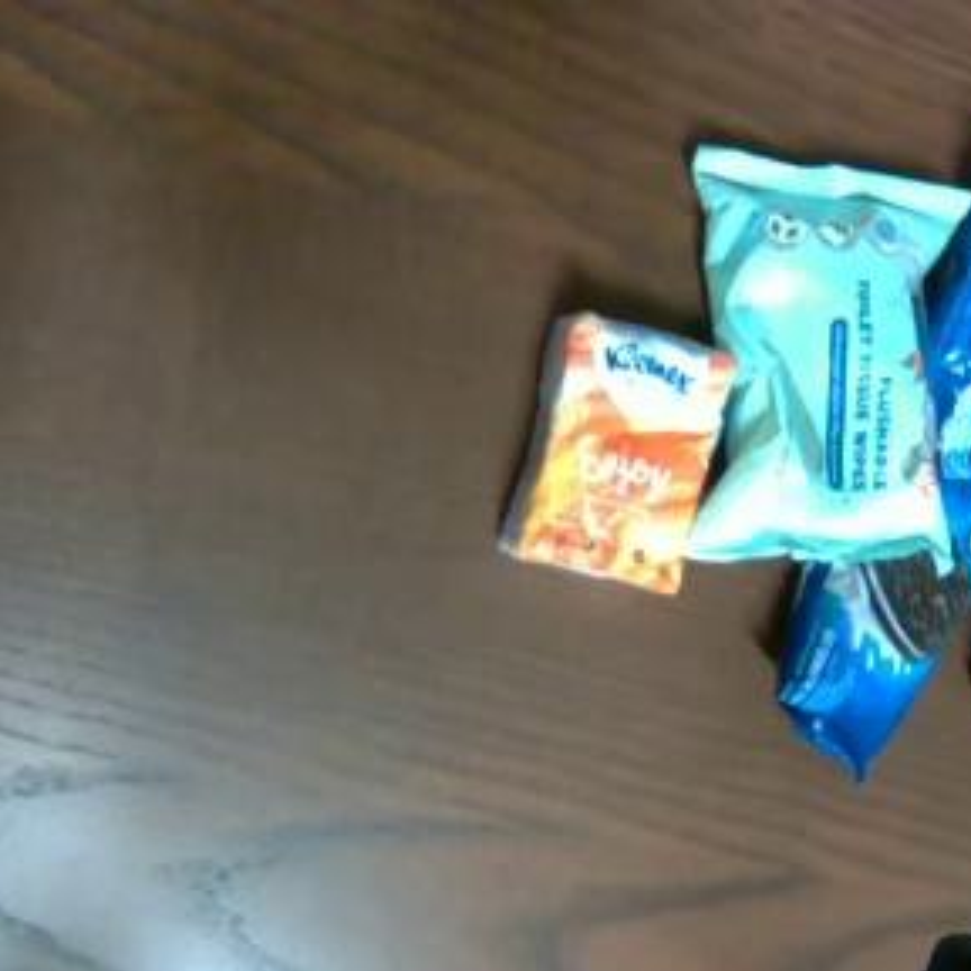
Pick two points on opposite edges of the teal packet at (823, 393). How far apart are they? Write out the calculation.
Real size ≈ 11.6 cm
Edge pixels: (817, 556), (833, 165)
Size in the image = sqrt((833 - 817)^2 + (556 - 165)^2) = 391 px
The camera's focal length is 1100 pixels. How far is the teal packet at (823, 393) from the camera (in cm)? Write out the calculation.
Distance = focal length * real size / size in the image = 1100 * 11.6 / 391 = 32.6 cm
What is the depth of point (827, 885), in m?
0.377
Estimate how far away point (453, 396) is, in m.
0.333
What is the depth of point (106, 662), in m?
0.326
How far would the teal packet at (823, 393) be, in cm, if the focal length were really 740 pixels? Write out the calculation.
Distance = focal length * real size / size in the image = 740 * 11.6 / 391 = 22.0 cm
